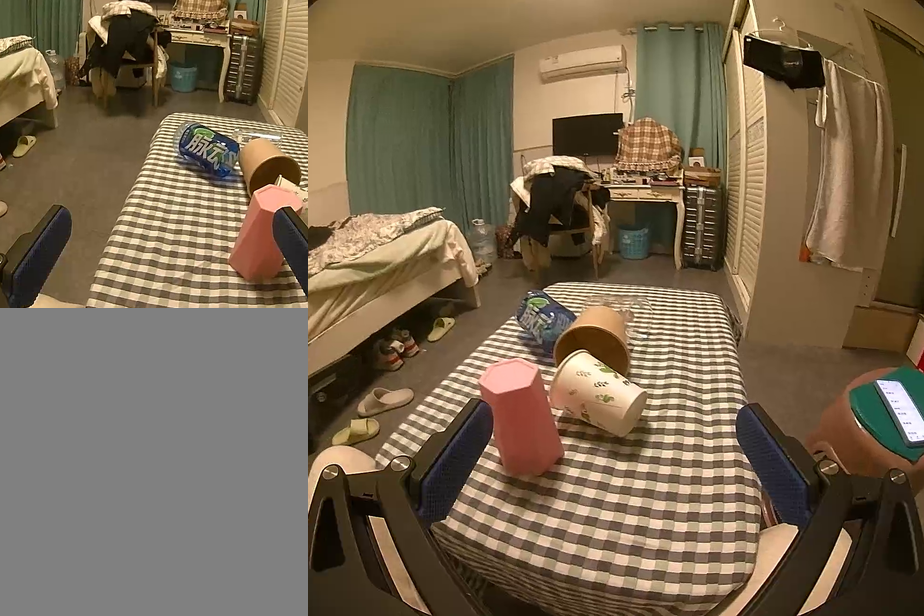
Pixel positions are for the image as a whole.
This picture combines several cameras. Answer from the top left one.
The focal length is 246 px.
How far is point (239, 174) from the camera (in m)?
0.418
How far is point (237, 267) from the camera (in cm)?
23.6
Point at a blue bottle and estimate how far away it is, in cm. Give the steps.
Location: (208, 150)
Endpoints: (174, 136), (236, 165)
Size in the image = √((236 - 174)² + (165 - 136)²) = 68 px
True size ≈ 11.9 cm
Distance = focal length · true size / size in the image = 246 · 11.9 / 68 = 43.1 cm
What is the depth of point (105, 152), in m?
1.423
